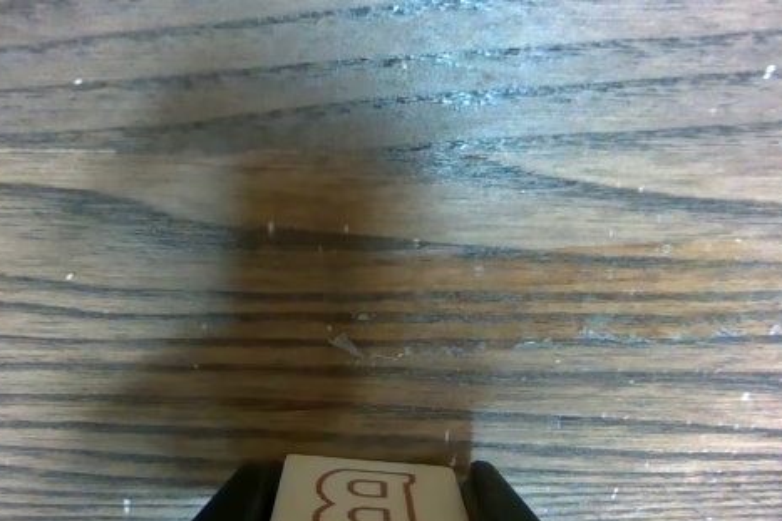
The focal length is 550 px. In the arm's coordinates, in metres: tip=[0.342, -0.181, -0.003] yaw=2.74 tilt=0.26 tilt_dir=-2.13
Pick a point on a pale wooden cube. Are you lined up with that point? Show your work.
Pale wooden cube: pixel (367, 516)
Spot straight below the gripper: (346, 495)
Offset right in the image: about 0.003 m
Offset up in the image: about 0.003 m
Image right, in the arm's axes = (cos(yaw), sin(yaw)) = (cos(2.74), sin(2.74)) = (-0.920, 0.391)
Image up, in the arm's axes = (-sin(yaw), cos(yaw)) = (-0.391, -0.920)
Move = offset right * image right + offset up * image up = 0.003 * (-0.920, 0.391) + 0.003 * (-0.391, -0.920) = (-0.004, -0.002) m
Goal = tip + move = (0.342, -0.181) + (-0.004, -0.002) = (0.338, -0.183) m
Length of the move = sqrt((-0.004)^2 + (-0.002)^2) = 0.004 m
Lined up (within 0.02 m)? 0.004 < 0.02, so yes
